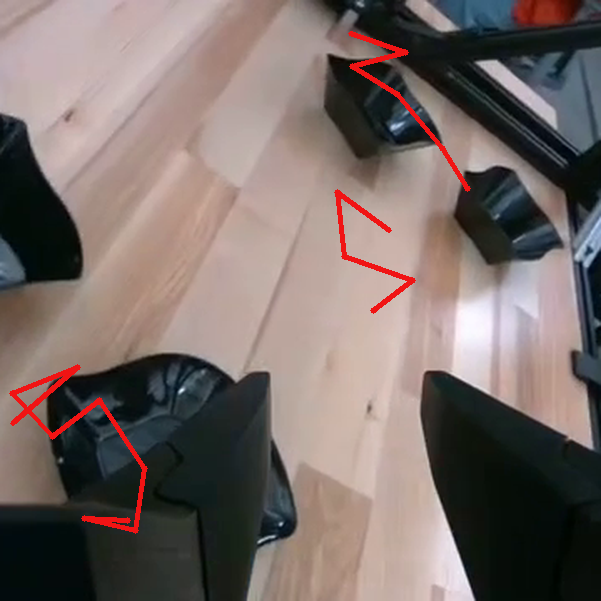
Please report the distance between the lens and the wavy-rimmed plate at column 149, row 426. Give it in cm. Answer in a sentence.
The range from the camera to the wavy-rimmed plate at column 149, row 426 is 21.4 cm.
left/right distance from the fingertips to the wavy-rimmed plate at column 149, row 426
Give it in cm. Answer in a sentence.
Relative to the jaws, the side-to-side position of the wavy-rimmed plate at column 149, row 426 is 7.0 cm to the left.
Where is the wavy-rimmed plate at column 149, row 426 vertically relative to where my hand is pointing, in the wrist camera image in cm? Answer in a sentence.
The gripper's vertical error to the wavy-rimmed plate at column 149, row 426, expressed in its own frame, is 6.2 cm down.
